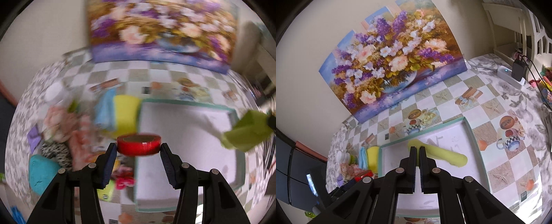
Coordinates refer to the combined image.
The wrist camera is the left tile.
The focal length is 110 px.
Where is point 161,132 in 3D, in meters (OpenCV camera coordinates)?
(0.053, 0.030, 0.225)

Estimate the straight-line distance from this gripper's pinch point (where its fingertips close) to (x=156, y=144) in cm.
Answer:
3.0

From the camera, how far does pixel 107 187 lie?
0.157m

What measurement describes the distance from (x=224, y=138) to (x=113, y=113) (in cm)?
28.3

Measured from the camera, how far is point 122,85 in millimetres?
286

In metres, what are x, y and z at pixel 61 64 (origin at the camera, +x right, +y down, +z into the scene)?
(-0.370, -0.261, 0.369)

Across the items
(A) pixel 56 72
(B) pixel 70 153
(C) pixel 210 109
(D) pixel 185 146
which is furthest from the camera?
(A) pixel 56 72

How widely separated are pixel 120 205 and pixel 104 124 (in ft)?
0.562

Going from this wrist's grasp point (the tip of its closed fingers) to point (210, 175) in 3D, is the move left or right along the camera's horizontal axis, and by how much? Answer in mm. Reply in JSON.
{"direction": "right", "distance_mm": 56}

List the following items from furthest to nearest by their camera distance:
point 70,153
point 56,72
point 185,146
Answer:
point 56,72 > point 185,146 > point 70,153

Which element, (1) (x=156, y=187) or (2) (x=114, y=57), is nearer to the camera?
(1) (x=156, y=187)

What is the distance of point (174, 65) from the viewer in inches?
13.00

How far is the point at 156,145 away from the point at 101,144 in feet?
0.486

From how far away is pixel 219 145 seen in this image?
20.5cm

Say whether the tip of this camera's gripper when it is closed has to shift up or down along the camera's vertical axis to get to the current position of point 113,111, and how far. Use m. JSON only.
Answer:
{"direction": "up", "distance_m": 0.047}

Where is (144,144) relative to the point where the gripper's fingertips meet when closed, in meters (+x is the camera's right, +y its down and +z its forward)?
(0.007, -0.009, -0.027)

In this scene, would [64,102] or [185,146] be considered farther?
[185,146]

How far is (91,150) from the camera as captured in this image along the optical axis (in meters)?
0.194

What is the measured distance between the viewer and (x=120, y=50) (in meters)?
0.310

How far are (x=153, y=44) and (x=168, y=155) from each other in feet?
1.148

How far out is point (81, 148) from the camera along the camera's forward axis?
0.549 ft

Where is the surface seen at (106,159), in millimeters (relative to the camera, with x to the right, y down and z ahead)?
(-27, 36, 85)

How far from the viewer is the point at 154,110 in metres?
0.248

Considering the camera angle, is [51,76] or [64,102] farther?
[51,76]

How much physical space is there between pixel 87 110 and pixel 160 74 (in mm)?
239

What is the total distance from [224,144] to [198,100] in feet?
0.476

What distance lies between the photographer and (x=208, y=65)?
1.048 feet
